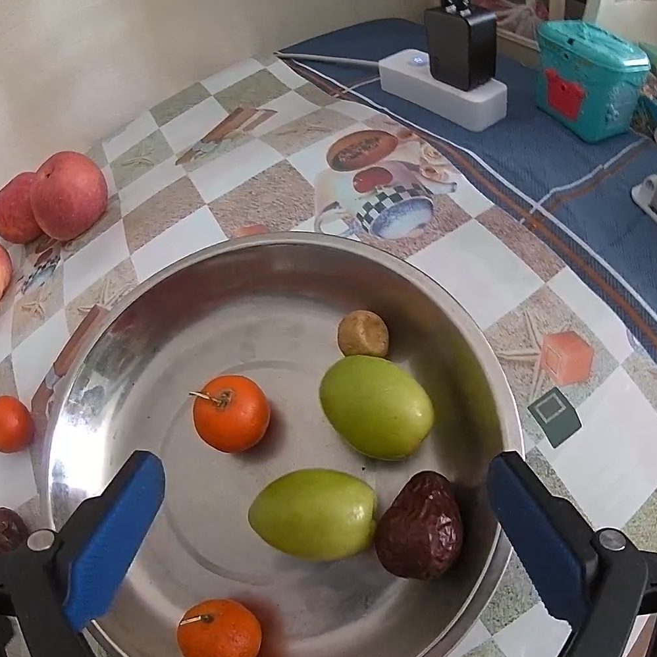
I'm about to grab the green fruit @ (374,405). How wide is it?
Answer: Something like 0.049 meters.
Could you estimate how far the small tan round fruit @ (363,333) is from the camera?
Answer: Close to 0.184 meters.
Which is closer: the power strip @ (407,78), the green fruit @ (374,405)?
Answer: The green fruit is nearer.
